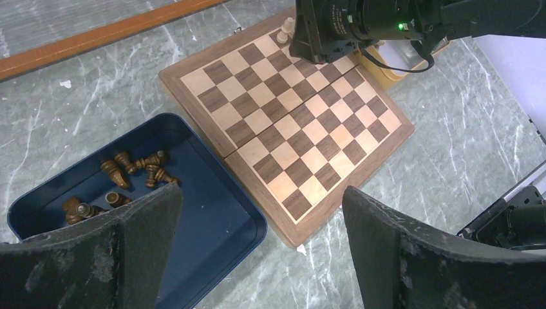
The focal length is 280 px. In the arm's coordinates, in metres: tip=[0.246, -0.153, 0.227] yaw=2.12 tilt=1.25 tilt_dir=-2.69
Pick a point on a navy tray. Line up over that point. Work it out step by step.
Navy tray: pixel (222, 225)
Going straight down, the gripper lands at: (217, 226)
Offset right in the image ≈ 0.006 m
Offset up in the image ≈ 0.001 m
Image right, in the arm's axes = (cos(yaw), sin(yaw)) = (cos(2.12), sin(2.12)) = (-0.522, 0.853)
Image up, in the arm's axes = (-sin(yaw), cos(yaw)) = (-0.853, -0.522)
Move = offset right × image right + offset up × image up = 0.006 × (-0.522, 0.853) + 0.001 × (-0.853, -0.522) = (-0.004, 0.005) m
Target = tip + move = (0.246, -0.153) + (-0.004, 0.005) = (0.242, -0.148) m
Length of the move = √((-0.004)² + 0.005²) = 0.006 m
Lined up before the move (within 0.02 m)? 0.006 < 0.02, so yes
